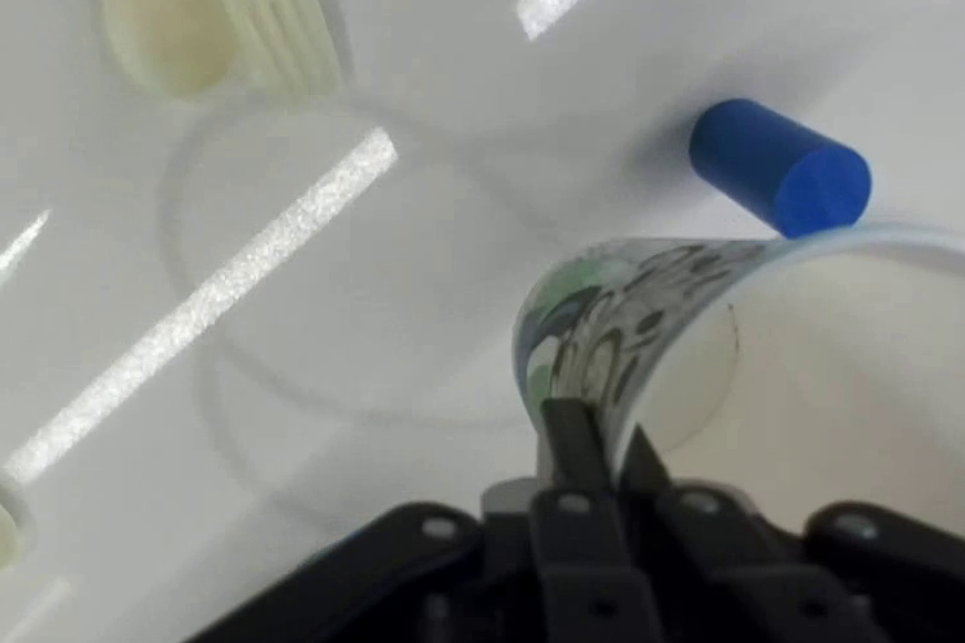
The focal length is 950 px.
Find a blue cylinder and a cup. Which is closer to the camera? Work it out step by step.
Blue cylinder: at (773, 163), depth ≈ 27.5 cm
Cup: at (843, 365), depth ≈ 20.0 cm
Comparison: 20.0 < 27.5
Closer: cup
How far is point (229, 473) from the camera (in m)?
0.35
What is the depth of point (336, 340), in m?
0.33
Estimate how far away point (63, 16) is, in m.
0.27
